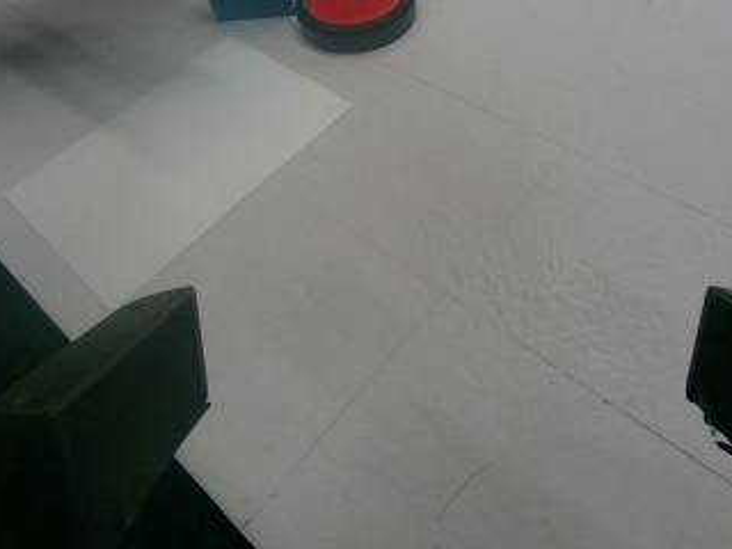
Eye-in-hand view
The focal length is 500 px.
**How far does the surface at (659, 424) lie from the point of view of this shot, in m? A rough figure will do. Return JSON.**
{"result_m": 0.16}

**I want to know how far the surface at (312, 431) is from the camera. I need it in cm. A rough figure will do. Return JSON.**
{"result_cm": 18}

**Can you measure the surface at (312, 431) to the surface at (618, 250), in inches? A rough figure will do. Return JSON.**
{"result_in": 5}

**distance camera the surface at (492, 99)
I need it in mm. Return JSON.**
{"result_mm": 241}

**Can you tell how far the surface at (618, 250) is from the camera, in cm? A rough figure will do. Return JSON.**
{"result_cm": 19}

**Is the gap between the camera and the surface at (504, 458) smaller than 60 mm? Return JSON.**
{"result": false}

